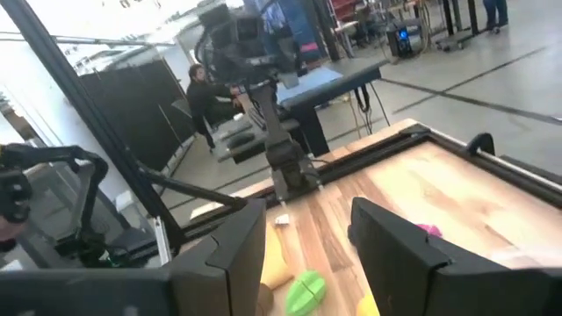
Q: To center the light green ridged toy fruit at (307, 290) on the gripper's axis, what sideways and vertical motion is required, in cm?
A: The gripper should go 2.9 centimetres to the right and 29.1 centimetres down.
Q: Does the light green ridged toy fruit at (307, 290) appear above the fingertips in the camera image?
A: No.
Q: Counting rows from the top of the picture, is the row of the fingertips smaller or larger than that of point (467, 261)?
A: The row number is smaller for the fingertips.
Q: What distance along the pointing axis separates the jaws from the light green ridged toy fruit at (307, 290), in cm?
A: I'd say 24.8 centimetres.
